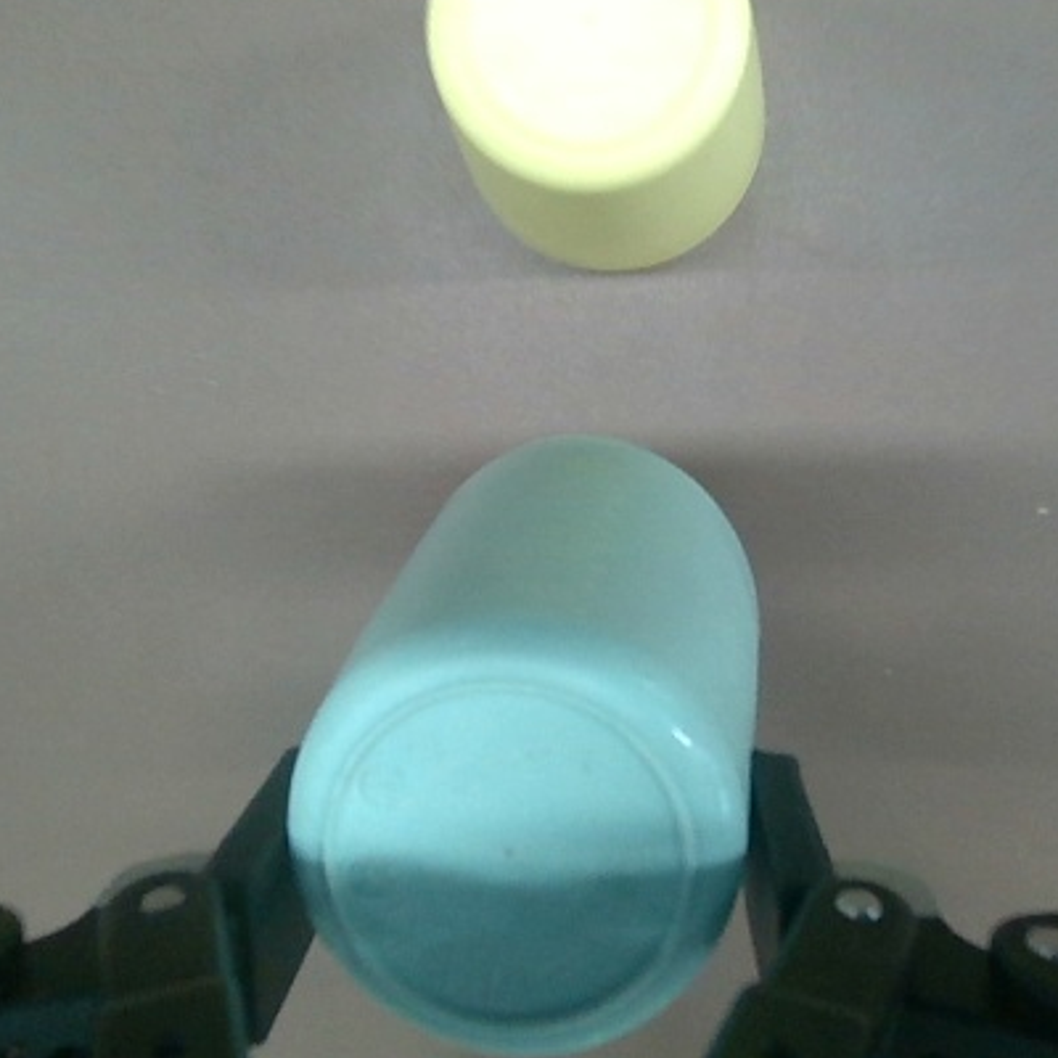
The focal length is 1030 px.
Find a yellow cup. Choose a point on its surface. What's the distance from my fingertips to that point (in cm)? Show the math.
Where the fingertips would meet: at (547, 802), depth ≈ 16.4 cm
Yellow cup: at (593, 54), depth ≈ 17.5 cm
Forward = object depth - fingertip depth = 17.5 - 16.4 = 1.1 cm
Right of the fingertips ≈ 0.7 cm
Down from the fingertips ≈ -12.4 cm
Straight-line distance = √(forward² + right² + down²) = √(1.1² + 0.7² + (-12.4)²) = 12.5 cm
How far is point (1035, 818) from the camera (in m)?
0.271
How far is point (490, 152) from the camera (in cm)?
18.1
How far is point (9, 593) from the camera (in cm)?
27.8
